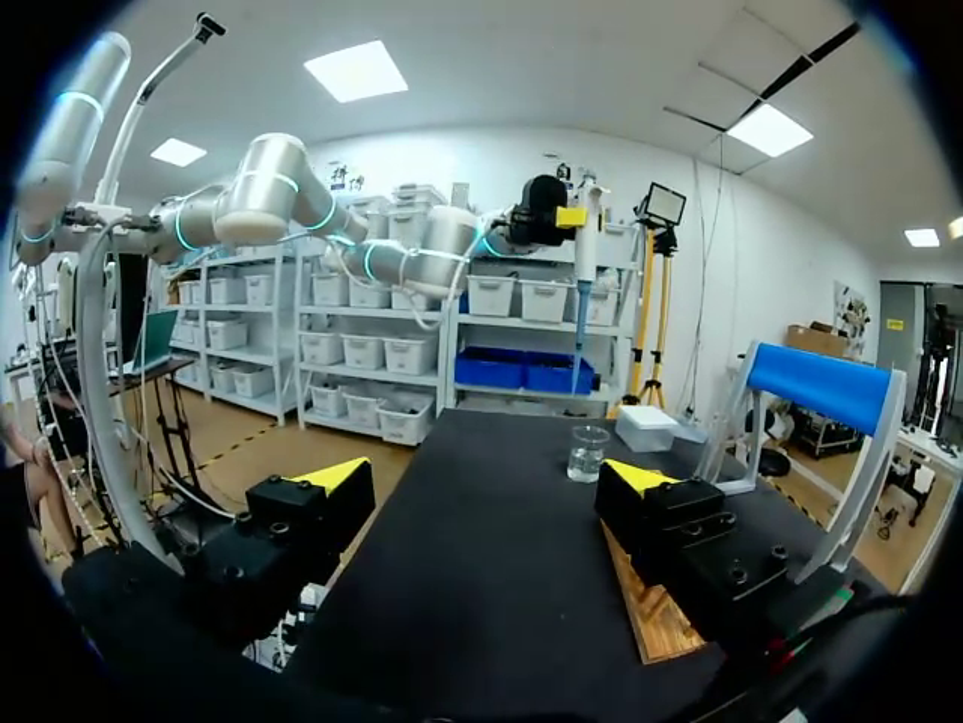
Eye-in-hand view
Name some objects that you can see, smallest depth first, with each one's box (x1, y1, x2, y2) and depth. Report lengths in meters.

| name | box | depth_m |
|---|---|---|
| white plastic box | [615, 407, 679, 453] | 0.590 |
| white storage bin | [521, 280, 572, 322] | 1.807 |
| white storage bin | [468, 276, 516, 316] | 1.856 |
| blue plastic bin | [524, 352, 594, 396] | 1.857 |
| white storage bin | [378, 395, 433, 446] | 1.896 |
| blue plastic bin | [454, 346, 525, 389] | 1.913 |
| white storage bin | [384, 337, 438, 375] | 2.015 |
| white storage bin | [244, 274, 274, 306] | 2.021 |
| white storage bin | [301, 333, 345, 365] | 2.022 |
| white storage bin | [342, 334, 385, 371] | 2.037 |
| white storage bin | [311, 273, 349, 307] | 2.044 |
| white storage bin | [349, 282, 391, 309] | 2.045 |
| white storage bin | [209, 277, 245, 304] | 2.076 |
| white storage bin | [208, 321, 248, 351] | 2.146 |
| white storage bin | [310, 386, 346, 417] | 2.165 |
| white storage bin | [233, 366, 274, 398] | 2.244 |

